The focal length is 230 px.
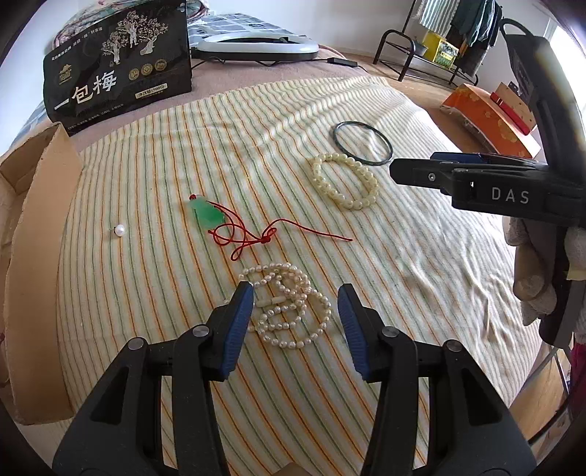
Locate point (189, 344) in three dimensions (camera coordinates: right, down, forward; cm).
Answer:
(-3.7, 4.0, 6.6)

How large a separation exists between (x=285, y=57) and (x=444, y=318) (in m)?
0.424

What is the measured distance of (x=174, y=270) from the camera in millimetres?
131

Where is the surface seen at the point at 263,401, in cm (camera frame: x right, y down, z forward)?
(-1.8, 9.9, 10.3)

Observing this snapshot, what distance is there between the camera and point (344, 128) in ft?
0.753

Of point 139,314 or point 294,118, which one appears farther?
point 294,118

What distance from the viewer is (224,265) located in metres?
0.139

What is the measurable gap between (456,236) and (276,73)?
33.2 cm

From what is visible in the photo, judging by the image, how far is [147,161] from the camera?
0.557 feet

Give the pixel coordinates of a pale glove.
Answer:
[529, 278]

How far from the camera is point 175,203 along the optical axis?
6.06 inches

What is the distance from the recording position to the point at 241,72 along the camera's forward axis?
284 mm

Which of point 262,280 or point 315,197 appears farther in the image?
point 315,197

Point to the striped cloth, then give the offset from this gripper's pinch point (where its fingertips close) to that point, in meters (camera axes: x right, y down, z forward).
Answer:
(403,256), offset (0.086, -0.014, 0.033)

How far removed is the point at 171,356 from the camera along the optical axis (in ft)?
0.213

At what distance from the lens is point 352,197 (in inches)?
7.18

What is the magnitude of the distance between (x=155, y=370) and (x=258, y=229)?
0.112 meters

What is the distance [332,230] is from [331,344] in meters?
0.080

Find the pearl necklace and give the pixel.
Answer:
[286,308]

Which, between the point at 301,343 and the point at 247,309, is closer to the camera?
the point at 247,309
